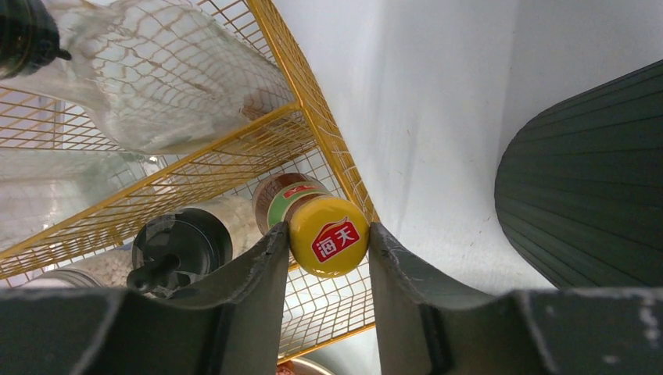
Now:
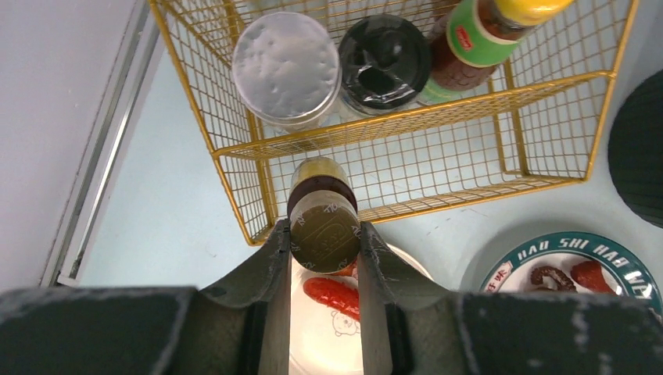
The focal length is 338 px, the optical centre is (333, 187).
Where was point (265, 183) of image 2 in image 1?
hidden
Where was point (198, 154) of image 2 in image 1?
hidden
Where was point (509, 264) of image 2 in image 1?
hidden
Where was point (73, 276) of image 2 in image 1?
out of view
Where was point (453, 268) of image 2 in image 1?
[368, 359]
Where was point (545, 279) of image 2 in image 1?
hidden
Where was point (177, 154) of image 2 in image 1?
hidden
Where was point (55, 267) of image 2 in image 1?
out of view
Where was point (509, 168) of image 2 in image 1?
hidden
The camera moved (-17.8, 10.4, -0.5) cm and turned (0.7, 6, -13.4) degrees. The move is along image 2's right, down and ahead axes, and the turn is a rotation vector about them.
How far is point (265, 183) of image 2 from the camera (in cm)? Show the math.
Match in image 1: hidden, so can't triangulate
Depth ≈ 35.8 cm
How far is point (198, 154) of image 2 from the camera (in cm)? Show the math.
Match in image 1: hidden, so can't triangulate
Depth ≈ 36.9 cm
